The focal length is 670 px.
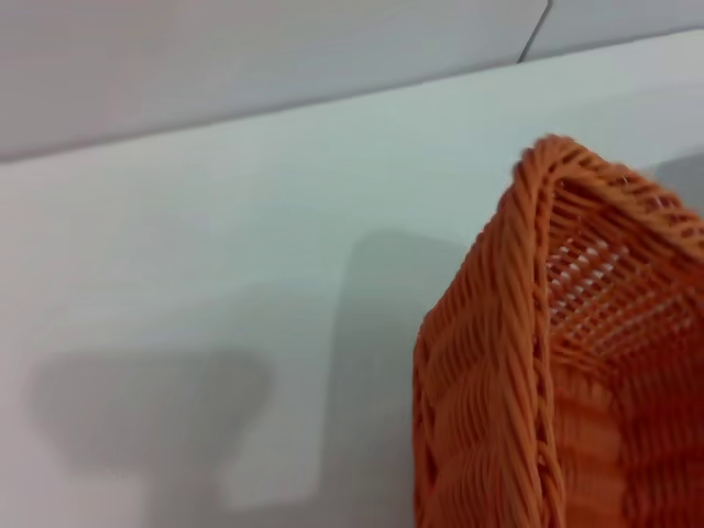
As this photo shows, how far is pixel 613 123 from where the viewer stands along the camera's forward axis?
0.494 m

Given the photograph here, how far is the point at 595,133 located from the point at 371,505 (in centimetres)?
31.2

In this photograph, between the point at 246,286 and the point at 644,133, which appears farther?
the point at 644,133

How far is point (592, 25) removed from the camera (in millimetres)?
507

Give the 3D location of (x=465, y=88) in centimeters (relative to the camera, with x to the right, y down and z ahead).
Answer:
(8.7, -12.8, 48.4)

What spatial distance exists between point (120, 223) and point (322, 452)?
16.9 centimetres

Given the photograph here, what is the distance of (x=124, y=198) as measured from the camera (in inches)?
15.16

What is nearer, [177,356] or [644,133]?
[177,356]

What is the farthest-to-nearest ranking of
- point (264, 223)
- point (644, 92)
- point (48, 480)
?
point (644, 92) → point (264, 223) → point (48, 480)

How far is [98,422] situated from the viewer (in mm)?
320

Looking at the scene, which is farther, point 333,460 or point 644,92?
point 644,92

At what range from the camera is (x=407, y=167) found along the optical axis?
43.5cm

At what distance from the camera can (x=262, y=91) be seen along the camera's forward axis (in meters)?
0.417

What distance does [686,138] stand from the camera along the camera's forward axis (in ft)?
1.662

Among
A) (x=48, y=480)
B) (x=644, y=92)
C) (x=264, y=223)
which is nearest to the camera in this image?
(x=48, y=480)

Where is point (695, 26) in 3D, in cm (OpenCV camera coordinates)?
(29.6, -20.3, 56.9)

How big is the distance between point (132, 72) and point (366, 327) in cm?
18.7

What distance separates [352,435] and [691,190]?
0.305 m

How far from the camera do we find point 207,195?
1.302 ft

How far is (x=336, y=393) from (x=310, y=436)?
0.026 metres

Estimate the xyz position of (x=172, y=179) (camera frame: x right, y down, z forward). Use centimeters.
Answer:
(-10.2, -5.2, 39.9)

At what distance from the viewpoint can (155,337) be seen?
34.8 centimetres

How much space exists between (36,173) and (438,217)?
23.4 cm
